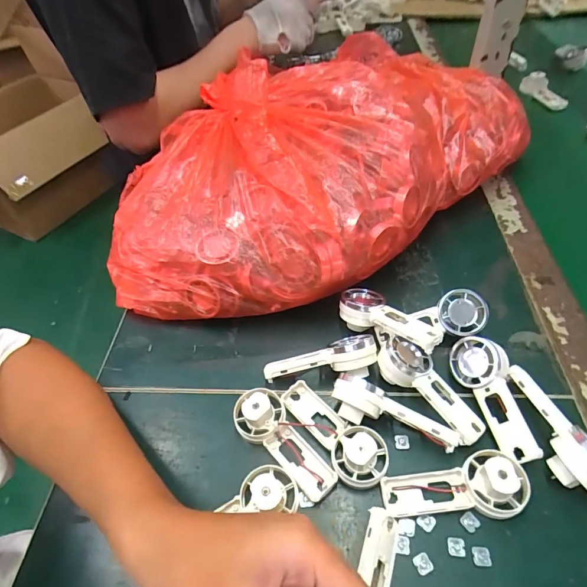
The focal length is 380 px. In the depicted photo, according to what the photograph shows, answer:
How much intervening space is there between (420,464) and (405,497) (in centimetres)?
2.5

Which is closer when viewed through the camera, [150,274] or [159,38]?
[150,274]

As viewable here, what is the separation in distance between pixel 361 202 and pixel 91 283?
5.544 ft

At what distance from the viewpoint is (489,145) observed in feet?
1.397

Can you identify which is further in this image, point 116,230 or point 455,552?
point 116,230

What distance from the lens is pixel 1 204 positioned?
4.745 ft

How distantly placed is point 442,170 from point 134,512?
0.393 meters

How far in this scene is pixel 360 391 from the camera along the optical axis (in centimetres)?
28.0

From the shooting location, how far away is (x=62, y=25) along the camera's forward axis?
48.3cm

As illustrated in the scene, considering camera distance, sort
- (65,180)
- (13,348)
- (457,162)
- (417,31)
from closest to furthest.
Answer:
(13,348), (457,162), (417,31), (65,180)

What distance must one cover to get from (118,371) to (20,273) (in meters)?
1.687

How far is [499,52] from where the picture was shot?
1.548 ft

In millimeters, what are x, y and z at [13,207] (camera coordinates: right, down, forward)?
(-1033, -317, 1415)

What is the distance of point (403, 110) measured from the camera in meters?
0.362

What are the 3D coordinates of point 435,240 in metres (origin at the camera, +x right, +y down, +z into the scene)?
(0.156, -0.058, 0.421)

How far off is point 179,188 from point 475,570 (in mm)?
404

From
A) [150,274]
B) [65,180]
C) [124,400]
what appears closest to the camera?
[124,400]

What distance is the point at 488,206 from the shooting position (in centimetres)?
45.1

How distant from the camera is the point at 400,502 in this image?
260 millimetres

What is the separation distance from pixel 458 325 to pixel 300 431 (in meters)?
0.158

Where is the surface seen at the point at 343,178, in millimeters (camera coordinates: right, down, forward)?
(44, -100, 333)

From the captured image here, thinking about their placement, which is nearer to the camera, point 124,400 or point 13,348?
point 13,348

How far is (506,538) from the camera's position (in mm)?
245
